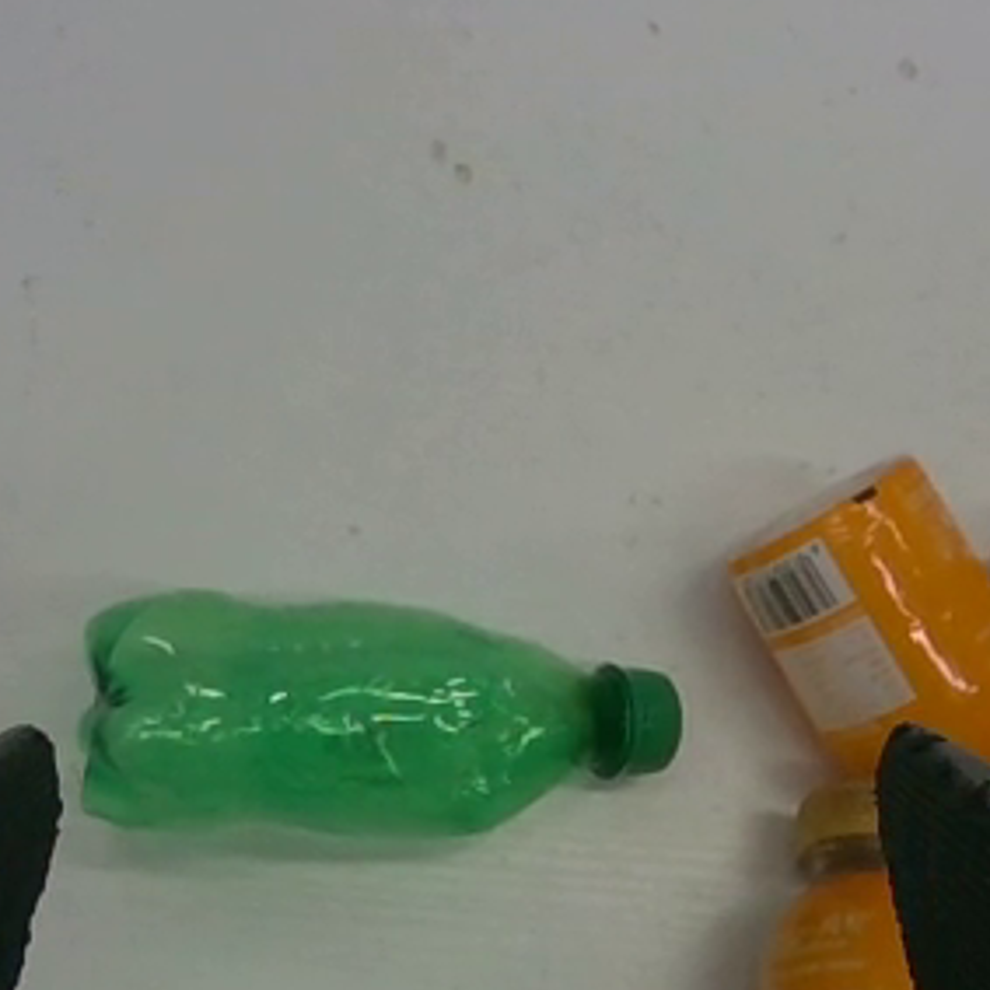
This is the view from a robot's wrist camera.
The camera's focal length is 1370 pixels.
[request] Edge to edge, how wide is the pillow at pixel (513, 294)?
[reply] not in the image
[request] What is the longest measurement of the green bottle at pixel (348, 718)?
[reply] 156 mm
